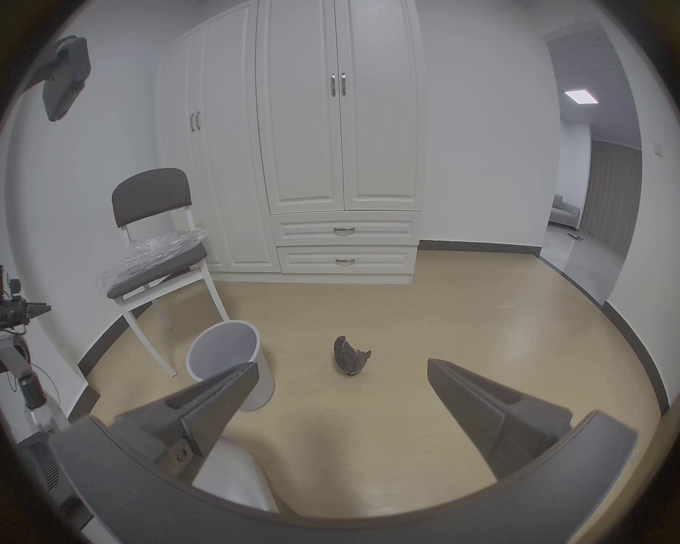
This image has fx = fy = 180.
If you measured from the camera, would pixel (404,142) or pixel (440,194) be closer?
Looking at pixel (404,142) and pixel (440,194), the camera sits closer to pixel (404,142).
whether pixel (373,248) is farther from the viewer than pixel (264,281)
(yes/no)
No.
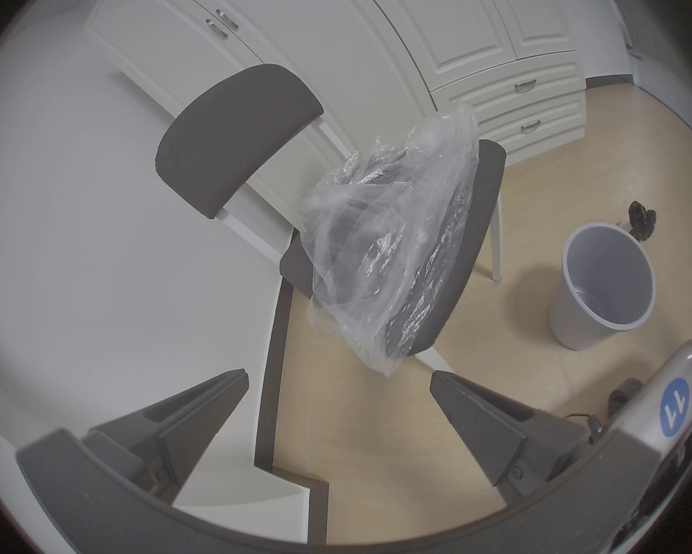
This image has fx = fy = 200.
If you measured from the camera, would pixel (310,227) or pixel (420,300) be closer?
Looking at pixel (310,227) and pixel (420,300), the camera sits closer to pixel (420,300).
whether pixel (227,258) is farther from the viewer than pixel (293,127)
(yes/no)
Yes.
